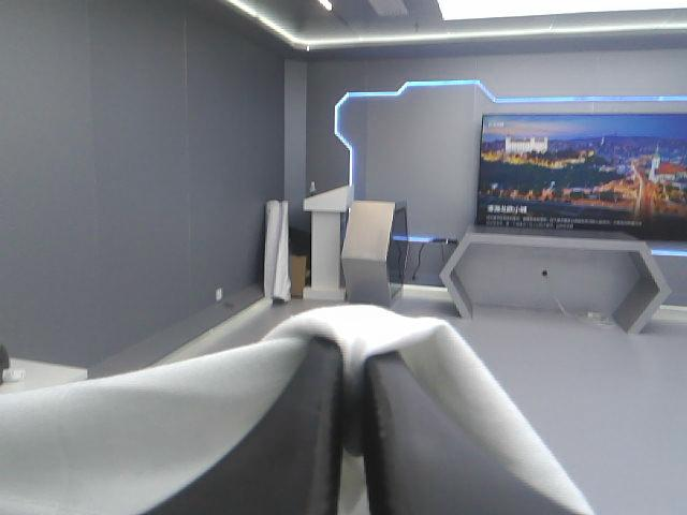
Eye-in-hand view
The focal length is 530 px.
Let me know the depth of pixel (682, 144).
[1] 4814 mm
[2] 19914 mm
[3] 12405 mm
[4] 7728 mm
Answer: 1
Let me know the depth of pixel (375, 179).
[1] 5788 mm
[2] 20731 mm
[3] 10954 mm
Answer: 1
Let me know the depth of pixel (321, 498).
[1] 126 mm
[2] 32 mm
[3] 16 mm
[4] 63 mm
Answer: 4
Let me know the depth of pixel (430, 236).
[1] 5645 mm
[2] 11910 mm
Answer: 1
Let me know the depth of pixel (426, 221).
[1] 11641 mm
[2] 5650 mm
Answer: 2
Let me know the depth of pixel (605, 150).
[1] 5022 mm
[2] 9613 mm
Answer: 1
